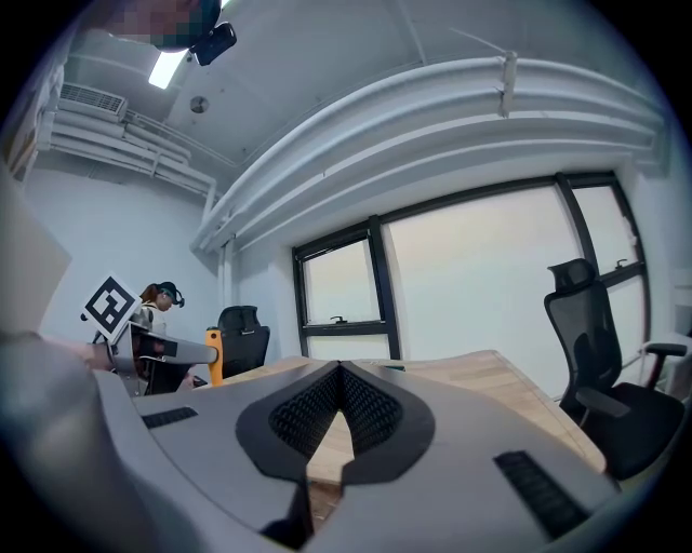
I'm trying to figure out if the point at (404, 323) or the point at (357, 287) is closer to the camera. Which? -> point at (404, 323)
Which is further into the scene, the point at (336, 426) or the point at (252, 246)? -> point at (252, 246)
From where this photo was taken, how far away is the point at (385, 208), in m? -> 1.156
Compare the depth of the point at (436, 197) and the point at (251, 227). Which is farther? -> point at (251, 227)
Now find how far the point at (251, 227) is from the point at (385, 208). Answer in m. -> 1.266
